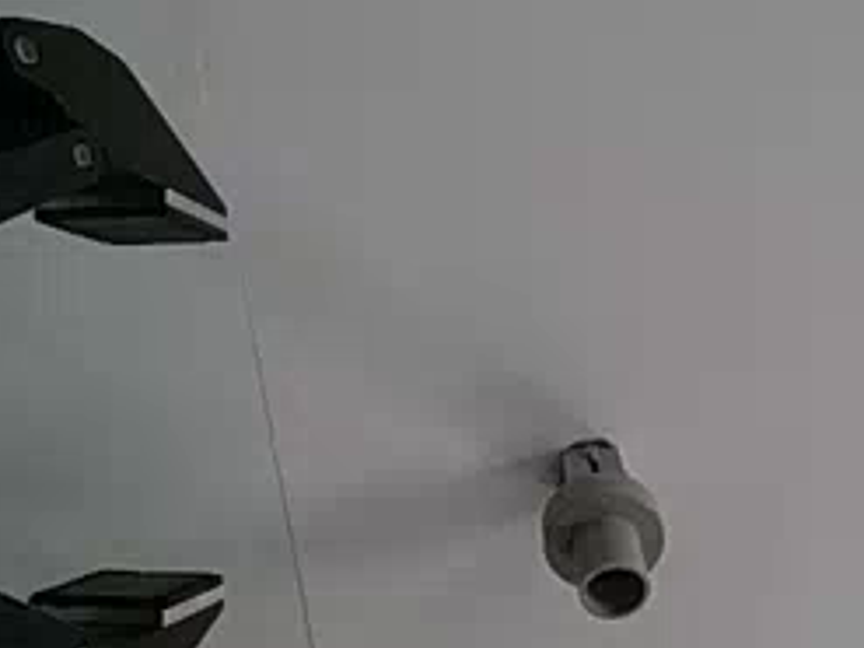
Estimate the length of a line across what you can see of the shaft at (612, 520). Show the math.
True span ≈ 6.7 cm
Edge pixels: (549, 567), (648, 494)
Span in pixels = √((648 − 549)² + (567 − 494)²) = 123 px
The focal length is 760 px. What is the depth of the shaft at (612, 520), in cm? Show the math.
Depth = focal length × true span / span in pixels = 760 × 6.7 / 123 = 41.4 cm
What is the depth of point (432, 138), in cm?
39.5
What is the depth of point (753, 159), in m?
0.411
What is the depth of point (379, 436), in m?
0.468
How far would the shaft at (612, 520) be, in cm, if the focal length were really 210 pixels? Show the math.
Depth = focal length × true span / span in pixels = 210 × 6.7 / 123 = 11.4 cm
